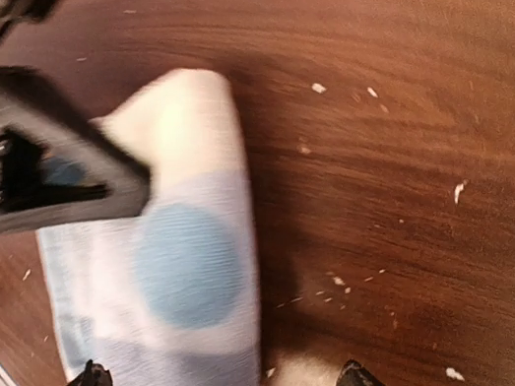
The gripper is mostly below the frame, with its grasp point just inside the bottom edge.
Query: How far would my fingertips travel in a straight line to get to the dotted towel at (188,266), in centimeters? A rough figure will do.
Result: 4 cm
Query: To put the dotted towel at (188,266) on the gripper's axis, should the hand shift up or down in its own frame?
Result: up
